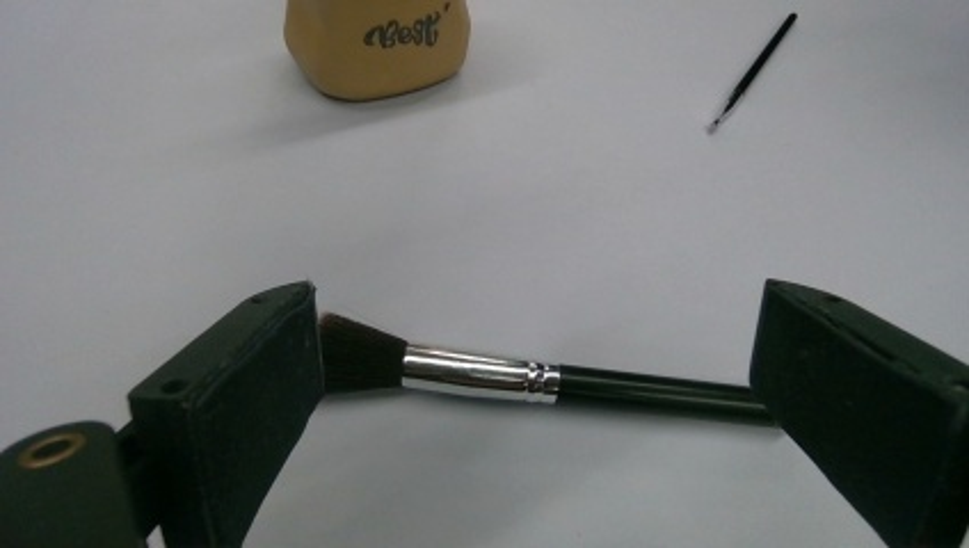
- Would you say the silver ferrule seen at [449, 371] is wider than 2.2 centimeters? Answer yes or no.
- No
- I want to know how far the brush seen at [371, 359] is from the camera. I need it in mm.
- 146 millimeters
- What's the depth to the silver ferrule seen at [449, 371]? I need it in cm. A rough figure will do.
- 15 centimeters
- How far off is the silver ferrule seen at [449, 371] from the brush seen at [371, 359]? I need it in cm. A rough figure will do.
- 2 centimeters
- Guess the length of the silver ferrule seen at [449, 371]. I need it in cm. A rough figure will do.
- 5 centimeters
